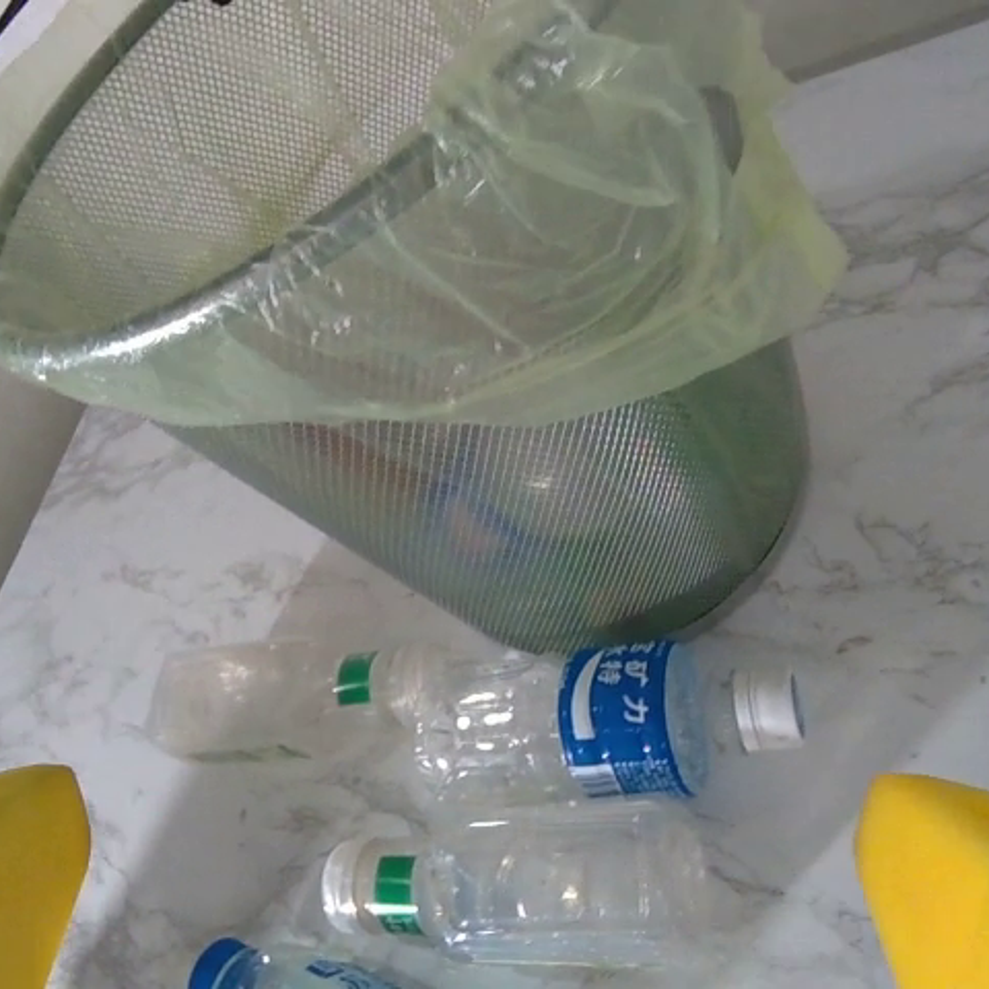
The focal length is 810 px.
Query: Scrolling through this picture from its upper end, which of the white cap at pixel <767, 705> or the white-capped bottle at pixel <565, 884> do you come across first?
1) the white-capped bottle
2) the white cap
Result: 2
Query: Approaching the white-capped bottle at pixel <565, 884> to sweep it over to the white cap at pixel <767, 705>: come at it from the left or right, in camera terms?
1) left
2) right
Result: 1
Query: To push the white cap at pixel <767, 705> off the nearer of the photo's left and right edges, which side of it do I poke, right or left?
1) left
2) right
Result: 1
